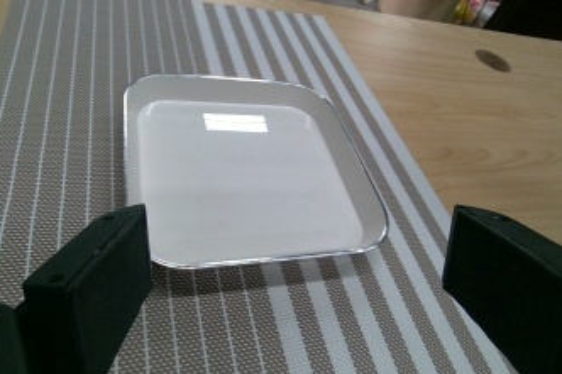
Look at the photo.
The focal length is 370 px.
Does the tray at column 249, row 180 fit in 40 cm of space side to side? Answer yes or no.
yes
